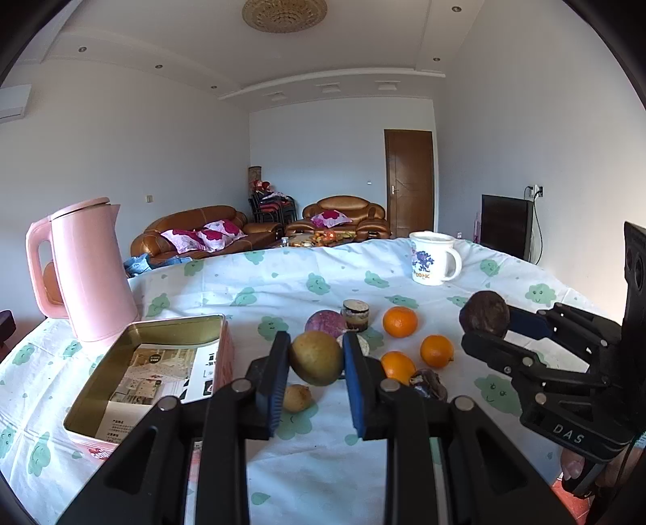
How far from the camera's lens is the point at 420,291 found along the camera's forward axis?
0.439 meters

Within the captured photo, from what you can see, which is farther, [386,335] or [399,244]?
[399,244]

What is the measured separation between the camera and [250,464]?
5.69 inches

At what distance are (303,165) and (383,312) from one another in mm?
4423

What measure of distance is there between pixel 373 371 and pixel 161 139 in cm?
347.3

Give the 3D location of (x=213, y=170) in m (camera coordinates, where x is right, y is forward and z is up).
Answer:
(-1.622, 3.427, 1.676)

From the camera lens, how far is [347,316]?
12.84 inches

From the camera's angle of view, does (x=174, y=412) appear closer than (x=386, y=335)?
Yes

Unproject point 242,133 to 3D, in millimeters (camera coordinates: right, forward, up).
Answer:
(-1408, 4034, 2757)

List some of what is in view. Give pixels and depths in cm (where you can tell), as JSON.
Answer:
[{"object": "yellow-brown round fruit", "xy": [316, 358], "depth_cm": 10.1}, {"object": "purple fruit", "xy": [325, 323], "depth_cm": 27.4}, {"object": "white mug", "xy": [434, 259], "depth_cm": 44.0}, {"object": "open pink tin", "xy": [162, 364], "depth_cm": 25.4}, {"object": "small jar", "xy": [355, 313], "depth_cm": 31.9}, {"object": "pink kettle", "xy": [87, 267]}]

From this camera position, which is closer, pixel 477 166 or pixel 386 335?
pixel 386 335

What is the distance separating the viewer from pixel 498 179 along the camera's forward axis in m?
1.733

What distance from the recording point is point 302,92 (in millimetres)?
3419

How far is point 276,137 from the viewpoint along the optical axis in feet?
13.701

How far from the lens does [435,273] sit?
0.451m

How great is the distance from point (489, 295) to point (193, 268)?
0.494 m

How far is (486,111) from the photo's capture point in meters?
1.623

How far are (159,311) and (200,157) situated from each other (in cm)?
356.9
